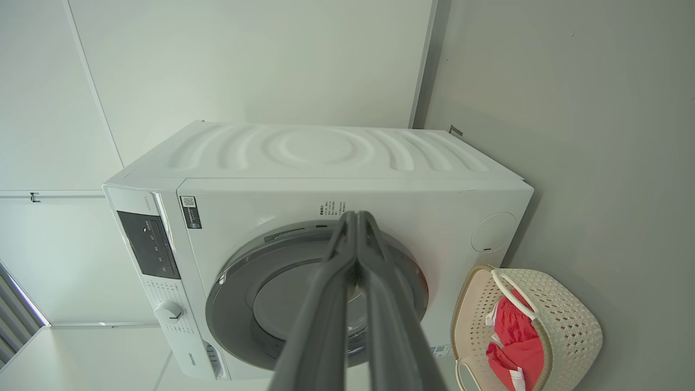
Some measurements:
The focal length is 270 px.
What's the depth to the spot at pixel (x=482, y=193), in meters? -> The depth is 0.468 m.
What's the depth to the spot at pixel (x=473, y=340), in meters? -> The depth is 0.570 m.
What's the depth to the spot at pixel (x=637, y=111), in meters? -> The depth is 0.339 m.
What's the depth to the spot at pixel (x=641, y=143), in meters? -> The depth is 0.339 m.
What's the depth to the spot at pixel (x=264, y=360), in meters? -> The depth is 0.590 m.
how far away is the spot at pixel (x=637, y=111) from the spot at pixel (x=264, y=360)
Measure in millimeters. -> The distance is about 789 mm.
